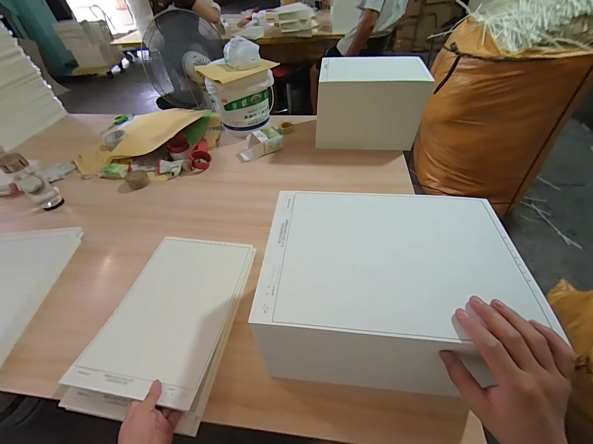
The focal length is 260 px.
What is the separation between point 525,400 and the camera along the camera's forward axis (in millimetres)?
264

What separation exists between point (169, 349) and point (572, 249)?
8.782 feet

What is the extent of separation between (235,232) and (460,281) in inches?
22.30

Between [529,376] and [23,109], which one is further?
[23,109]

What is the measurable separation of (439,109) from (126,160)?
1.626 meters

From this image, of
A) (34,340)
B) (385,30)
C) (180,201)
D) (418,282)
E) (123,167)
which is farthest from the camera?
(385,30)

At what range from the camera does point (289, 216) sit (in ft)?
1.482

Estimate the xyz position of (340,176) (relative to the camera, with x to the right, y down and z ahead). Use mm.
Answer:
(148, -155, 880)

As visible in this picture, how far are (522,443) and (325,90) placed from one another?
92.0 centimetres

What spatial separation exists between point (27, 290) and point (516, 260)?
1.017 meters

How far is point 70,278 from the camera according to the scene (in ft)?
2.249

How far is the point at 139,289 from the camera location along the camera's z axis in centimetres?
62.9

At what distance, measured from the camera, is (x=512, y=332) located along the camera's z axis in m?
0.288

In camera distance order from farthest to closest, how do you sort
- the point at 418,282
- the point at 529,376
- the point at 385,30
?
1. the point at 385,30
2. the point at 418,282
3. the point at 529,376

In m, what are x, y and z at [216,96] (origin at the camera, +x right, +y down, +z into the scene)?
(-0.319, -0.501, 1.030)

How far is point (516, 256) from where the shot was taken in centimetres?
36.2

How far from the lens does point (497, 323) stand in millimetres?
299

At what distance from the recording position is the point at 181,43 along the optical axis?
202.8cm

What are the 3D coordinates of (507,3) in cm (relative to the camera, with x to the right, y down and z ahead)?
(112.6, -117.0, 138.3)

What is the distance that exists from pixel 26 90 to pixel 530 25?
7.792 ft

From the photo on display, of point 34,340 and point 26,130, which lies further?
point 26,130

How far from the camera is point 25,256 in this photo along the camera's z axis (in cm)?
67.9
